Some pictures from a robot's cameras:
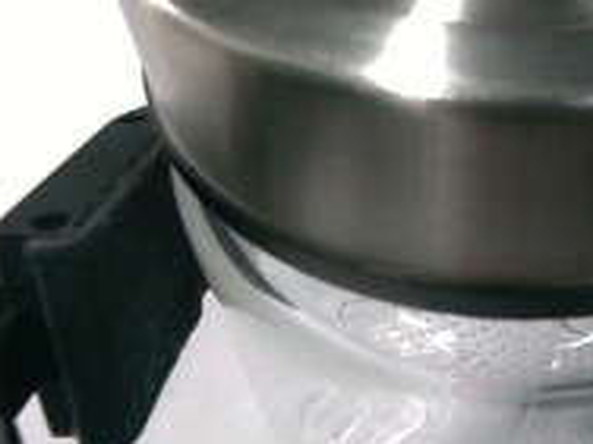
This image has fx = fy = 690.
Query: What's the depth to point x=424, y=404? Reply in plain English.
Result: 7.3 cm from the camera.
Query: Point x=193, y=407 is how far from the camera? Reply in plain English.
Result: I'd estimate 24.1 cm.
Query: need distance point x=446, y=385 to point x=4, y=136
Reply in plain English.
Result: 30.2 cm or so.
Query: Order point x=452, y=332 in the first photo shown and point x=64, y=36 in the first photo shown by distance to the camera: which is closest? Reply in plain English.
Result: Pretty sure it's point x=452, y=332 in the first photo shown.
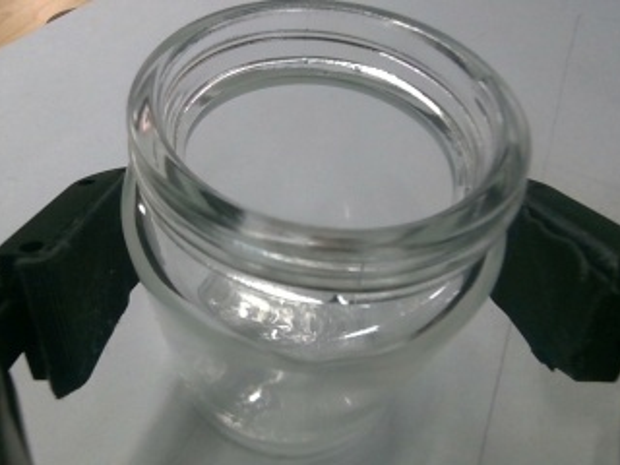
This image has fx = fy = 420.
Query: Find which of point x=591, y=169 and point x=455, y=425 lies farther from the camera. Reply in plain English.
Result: It's point x=591, y=169.
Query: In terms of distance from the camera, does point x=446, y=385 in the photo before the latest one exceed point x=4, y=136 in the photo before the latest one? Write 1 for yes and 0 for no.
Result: 0
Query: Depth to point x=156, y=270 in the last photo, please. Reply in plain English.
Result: About 8.3 cm from the camera.
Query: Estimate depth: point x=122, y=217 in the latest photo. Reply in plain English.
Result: 8.8 cm or so.
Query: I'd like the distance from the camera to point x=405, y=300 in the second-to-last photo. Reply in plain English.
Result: Around 6.0 cm.
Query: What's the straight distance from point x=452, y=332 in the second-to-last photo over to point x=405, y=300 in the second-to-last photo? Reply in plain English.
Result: About 0.6 cm.
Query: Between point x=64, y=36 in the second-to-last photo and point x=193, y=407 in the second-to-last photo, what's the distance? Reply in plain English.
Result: It comes to 21.9 cm.
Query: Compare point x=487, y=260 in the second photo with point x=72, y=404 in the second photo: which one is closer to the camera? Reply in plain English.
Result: Point x=487, y=260 in the second photo, it seems.
